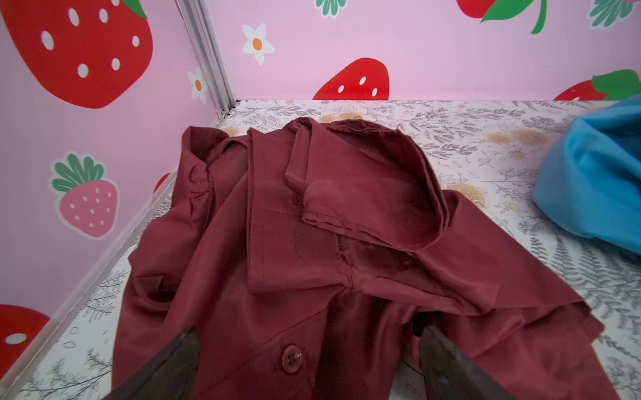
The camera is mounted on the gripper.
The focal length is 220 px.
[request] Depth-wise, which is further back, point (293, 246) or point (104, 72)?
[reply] Point (104, 72)
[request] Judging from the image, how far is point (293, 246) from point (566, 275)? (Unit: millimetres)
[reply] 243 mm
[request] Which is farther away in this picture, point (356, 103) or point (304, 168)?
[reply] Point (356, 103)
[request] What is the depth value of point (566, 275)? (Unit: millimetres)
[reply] 195 mm
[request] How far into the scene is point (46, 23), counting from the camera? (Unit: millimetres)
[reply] 244 mm
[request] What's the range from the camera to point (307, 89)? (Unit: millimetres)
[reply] 442 mm
